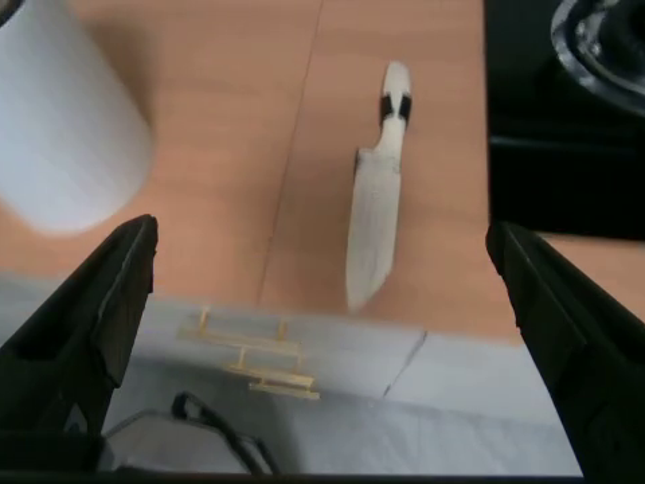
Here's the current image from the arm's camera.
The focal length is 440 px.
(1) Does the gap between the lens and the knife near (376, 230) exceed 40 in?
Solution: no
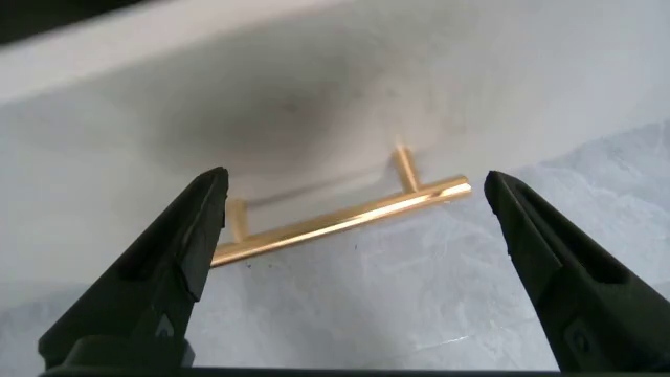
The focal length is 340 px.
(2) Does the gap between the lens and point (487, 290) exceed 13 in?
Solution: yes
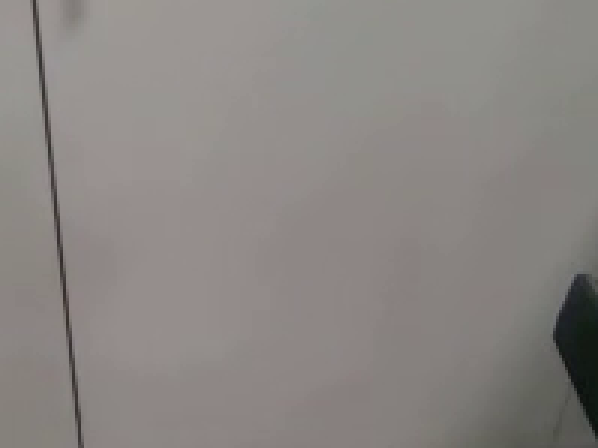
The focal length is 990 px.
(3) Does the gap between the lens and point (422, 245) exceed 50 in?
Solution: no
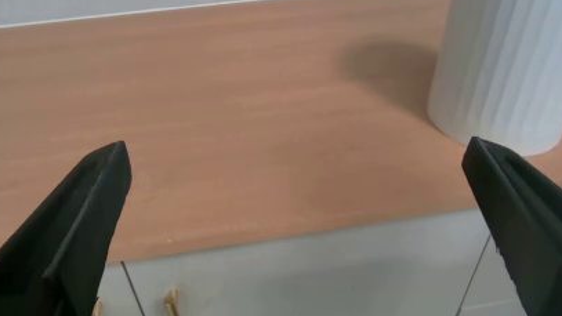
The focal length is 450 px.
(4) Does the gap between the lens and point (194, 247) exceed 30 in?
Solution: no
